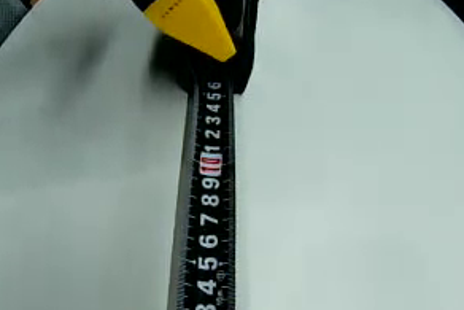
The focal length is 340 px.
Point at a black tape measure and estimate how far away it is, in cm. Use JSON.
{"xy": [205, 291], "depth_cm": 12.3}
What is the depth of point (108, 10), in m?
0.268
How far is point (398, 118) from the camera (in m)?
0.202
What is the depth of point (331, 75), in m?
0.220
